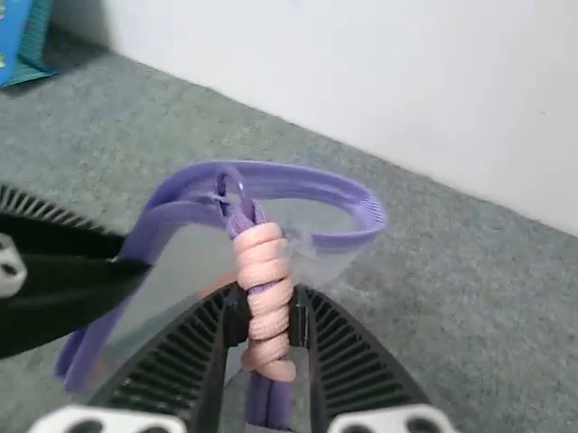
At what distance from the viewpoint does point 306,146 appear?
54.3 cm

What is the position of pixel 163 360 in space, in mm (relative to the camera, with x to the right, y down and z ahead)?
(-30, 32, 90)

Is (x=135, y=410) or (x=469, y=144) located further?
(x=469, y=144)

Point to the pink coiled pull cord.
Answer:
(265,271)

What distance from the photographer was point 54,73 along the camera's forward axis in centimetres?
57.0

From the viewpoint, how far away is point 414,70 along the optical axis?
454 millimetres

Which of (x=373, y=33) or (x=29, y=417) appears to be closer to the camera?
(x=29, y=417)

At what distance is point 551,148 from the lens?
0.45 meters

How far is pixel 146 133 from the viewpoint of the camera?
516 millimetres

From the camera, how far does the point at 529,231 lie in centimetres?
49.9

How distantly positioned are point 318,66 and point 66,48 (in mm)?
402

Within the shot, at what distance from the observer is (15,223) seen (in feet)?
0.47

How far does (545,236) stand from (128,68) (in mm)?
612

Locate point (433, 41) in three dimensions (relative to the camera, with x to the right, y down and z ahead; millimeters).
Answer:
(141, -182, 425)

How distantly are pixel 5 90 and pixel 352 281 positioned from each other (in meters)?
0.51

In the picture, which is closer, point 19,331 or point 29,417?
point 19,331

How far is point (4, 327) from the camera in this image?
11.0cm

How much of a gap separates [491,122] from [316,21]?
0.746 feet
